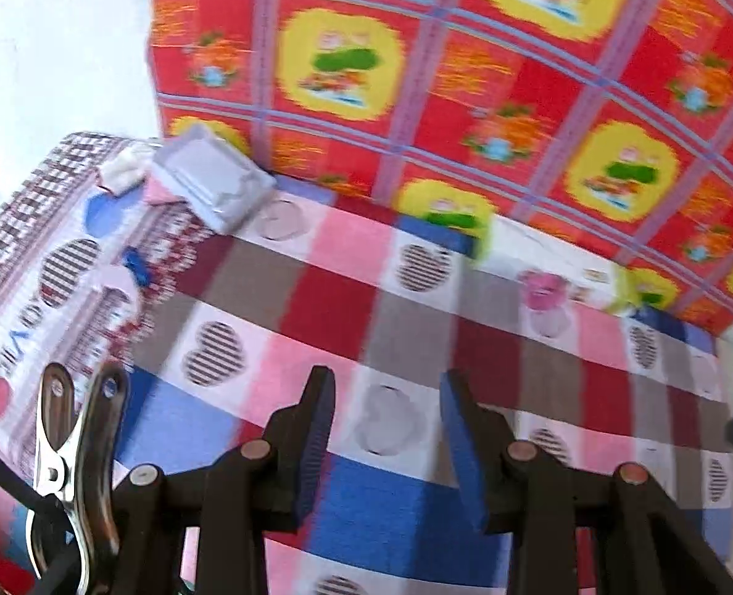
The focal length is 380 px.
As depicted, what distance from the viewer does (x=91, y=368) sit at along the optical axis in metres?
0.259

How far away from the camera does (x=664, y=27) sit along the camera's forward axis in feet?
0.565

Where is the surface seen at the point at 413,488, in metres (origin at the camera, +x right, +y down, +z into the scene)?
(0.034, 0.147, 0.262)

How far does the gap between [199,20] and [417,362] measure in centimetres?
38.6

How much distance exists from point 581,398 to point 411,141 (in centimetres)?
30.8

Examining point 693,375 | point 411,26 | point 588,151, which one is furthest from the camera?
point 693,375

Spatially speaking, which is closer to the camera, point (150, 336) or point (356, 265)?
point (150, 336)

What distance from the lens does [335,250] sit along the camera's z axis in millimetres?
373

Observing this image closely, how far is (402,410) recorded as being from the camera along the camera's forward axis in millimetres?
297

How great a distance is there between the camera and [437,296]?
1.195 ft

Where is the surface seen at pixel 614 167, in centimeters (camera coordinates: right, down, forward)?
(24.4, -12.7, 29.9)

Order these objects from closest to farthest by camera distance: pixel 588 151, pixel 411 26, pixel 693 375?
pixel 411 26, pixel 588 151, pixel 693 375

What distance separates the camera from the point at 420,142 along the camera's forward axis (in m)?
0.344

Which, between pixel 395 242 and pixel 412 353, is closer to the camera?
pixel 412 353

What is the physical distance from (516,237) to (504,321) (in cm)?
9.1

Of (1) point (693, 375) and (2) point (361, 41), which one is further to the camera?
(1) point (693, 375)

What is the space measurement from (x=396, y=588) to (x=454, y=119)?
0.394 m

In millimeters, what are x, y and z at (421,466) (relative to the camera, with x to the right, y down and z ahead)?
(42, 132, 273)

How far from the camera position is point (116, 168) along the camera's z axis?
34.7 centimetres

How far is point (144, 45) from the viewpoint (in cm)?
29.7

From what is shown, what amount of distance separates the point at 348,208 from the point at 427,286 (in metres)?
0.124

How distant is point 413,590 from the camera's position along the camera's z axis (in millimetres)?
216

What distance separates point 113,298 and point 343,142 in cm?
27.5
